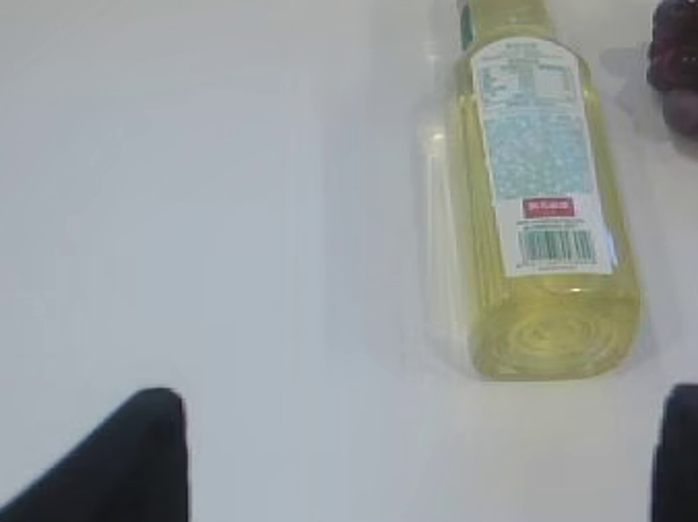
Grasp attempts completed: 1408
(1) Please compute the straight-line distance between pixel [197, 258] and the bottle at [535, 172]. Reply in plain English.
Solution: Pixel [197, 258] and the bottle at [535, 172] sit about 14.6 cm from each other.
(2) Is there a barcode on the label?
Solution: Yes, there is a barcode on the label.
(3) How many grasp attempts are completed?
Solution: 1408 grasp attempts
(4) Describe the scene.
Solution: A clear bottle of yellow liquid lies on a plain white surface, with its printed label facing up. Part of a bunch of dark, round, grape-like fruit shows at the upper right edge. Two dark gripper fingers are visible at the bottom corners.
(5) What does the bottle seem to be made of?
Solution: Clear plastic or glass
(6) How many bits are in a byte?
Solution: Eight bits
